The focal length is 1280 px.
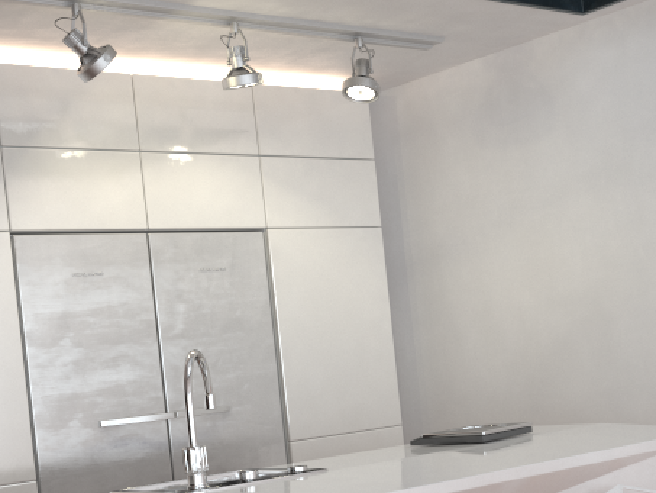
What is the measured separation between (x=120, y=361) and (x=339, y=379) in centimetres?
105

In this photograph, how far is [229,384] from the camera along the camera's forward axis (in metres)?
5.35

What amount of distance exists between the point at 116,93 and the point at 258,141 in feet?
2.19

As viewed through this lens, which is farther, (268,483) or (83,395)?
(83,395)

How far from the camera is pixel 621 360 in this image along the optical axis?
16.9ft

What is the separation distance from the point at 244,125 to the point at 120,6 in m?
1.14

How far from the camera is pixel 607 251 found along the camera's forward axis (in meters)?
5.20

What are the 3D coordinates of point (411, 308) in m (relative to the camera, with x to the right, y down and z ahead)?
(0.40, 0.30, 6.18)

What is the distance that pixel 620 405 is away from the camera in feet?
16.9

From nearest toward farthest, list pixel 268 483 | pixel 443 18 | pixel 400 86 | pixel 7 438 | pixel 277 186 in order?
pixel 268 483 → pixel 7 438 → pixel 443 18 → pixel 277 186 → pixel 400 86

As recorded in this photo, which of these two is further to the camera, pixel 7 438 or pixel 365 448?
pixel 365 448

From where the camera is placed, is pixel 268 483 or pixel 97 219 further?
pixel 97 219

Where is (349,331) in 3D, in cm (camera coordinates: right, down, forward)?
(10, 38, 575)

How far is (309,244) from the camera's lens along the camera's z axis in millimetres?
5683

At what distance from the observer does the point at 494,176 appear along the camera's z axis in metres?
5.72

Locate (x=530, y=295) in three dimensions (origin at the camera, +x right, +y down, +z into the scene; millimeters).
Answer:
(882, 209, 5552)

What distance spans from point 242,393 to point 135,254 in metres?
0.73

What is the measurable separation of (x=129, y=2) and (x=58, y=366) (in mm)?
1375

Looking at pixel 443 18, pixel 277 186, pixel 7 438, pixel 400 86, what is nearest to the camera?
pixel 7 438

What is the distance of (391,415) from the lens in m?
5.83

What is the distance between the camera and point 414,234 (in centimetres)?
615

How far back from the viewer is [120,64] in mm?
5386

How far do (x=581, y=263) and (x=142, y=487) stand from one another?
2.23 metres
